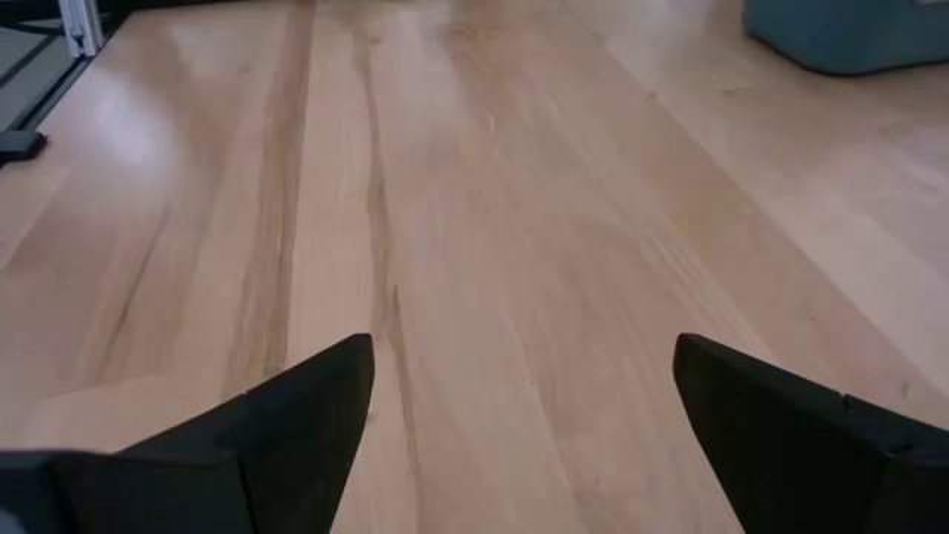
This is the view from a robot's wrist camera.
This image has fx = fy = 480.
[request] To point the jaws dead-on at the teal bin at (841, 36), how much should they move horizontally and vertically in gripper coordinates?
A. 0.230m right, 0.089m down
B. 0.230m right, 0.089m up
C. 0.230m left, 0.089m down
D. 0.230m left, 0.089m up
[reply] B
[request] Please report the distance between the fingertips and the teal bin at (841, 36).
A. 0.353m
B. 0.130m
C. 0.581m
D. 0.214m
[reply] A
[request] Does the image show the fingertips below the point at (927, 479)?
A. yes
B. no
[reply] B
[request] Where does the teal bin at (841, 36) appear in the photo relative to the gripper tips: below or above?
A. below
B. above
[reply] B
